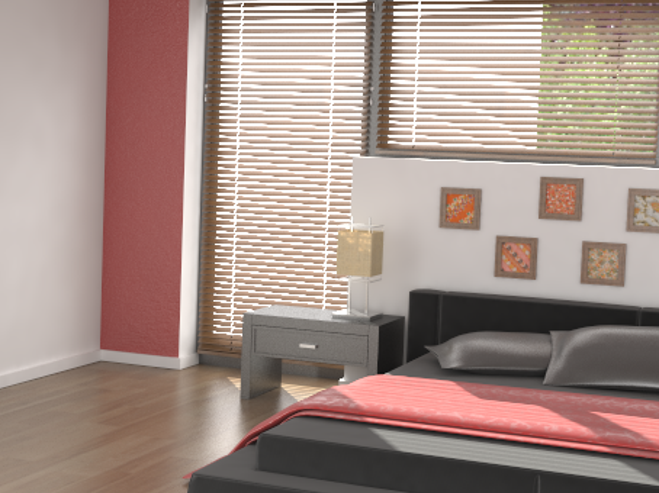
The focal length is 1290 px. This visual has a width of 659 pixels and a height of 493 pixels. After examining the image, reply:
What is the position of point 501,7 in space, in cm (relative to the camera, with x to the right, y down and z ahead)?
(86, -119, 647)

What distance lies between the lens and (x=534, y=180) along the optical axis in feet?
20.3

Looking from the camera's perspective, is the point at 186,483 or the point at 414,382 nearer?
the point at 186,483

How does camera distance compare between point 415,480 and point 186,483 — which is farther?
point 186,483

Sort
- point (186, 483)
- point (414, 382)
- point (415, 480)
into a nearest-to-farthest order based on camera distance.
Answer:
point (415, 480)
point (186, 483)
point (414, 382)

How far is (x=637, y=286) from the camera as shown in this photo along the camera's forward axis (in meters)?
6.03

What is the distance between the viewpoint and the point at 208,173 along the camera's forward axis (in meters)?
7.08

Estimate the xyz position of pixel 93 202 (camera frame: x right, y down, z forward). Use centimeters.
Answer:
(-130, -24, 704)

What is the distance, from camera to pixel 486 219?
20.6 ft

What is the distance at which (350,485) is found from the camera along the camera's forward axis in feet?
13.5

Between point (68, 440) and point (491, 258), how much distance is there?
7.30ft

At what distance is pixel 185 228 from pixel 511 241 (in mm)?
1835

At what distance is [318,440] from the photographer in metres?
4.17

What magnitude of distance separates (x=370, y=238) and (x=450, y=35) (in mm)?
1188

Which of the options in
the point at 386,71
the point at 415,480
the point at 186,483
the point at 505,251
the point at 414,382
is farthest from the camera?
the point at 386,71

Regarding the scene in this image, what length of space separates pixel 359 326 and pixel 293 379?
3.10 feet

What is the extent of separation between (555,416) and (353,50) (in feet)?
9.47

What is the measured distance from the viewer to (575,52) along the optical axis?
250 inches

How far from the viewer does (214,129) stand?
7.11 metres

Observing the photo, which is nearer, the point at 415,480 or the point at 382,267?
the point at 415,480

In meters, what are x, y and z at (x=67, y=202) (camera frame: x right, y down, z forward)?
(-1.39, -0.24, 6.79)

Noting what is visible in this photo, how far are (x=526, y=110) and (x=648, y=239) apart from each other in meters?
0.91

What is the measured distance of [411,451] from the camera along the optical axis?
4074 mm
